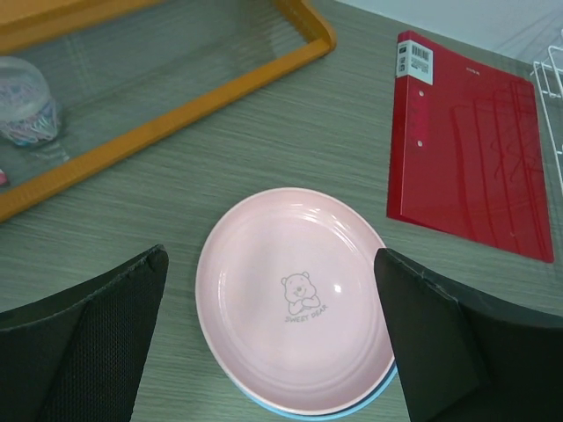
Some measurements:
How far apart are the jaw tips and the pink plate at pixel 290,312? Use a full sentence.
The gap from the gripper tips to the pink plate at pixel 290,312 is around 7.3 in.
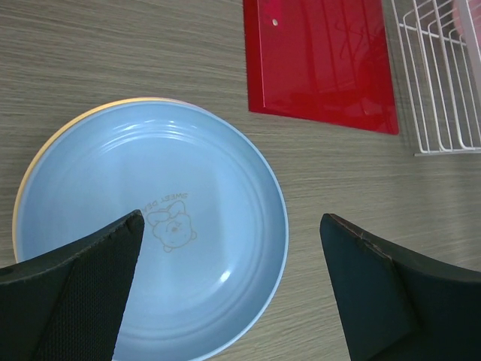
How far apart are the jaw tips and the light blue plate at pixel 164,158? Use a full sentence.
The gap from the gripper tips to the light blue plate at pixel 164,158 is around 5.2 in.
